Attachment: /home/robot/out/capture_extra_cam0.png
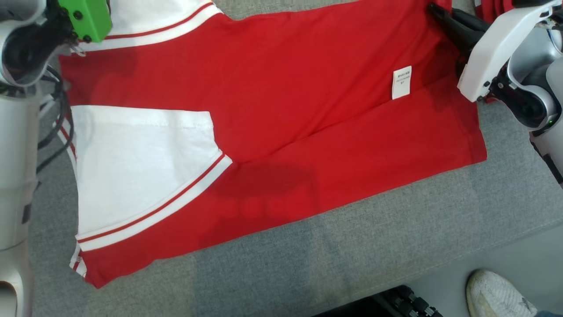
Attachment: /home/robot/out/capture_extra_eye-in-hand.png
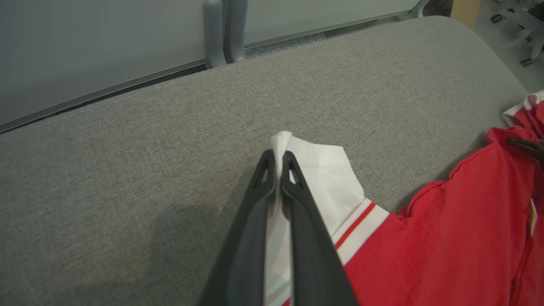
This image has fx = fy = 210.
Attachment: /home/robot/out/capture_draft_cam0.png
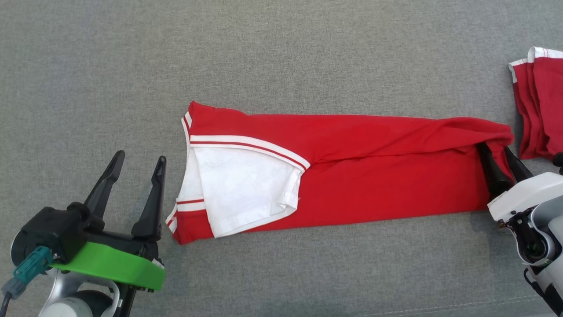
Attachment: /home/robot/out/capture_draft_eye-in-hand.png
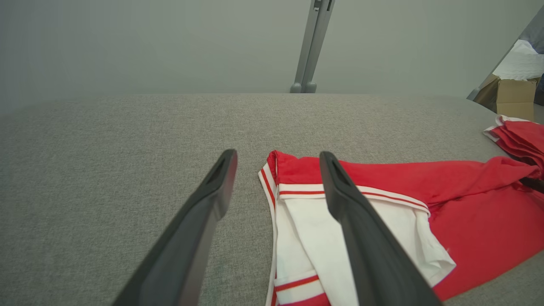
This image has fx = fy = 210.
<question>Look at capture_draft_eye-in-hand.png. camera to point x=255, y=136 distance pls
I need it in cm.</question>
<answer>26.0 cm</answer>
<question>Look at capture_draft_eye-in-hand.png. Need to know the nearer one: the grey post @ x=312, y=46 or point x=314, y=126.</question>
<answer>point x=314, y=126</answer>
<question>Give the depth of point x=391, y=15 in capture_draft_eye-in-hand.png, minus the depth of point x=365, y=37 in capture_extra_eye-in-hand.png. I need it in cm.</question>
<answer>33.0 cm</answer>
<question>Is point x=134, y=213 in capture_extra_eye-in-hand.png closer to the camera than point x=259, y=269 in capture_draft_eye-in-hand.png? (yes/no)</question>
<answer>yes</answer>
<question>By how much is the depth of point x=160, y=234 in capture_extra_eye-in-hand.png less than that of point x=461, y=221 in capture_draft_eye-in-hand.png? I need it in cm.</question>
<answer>9.7 cm</answer>
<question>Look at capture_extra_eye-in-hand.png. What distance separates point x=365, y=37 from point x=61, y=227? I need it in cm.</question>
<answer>26.8 cm</answer>
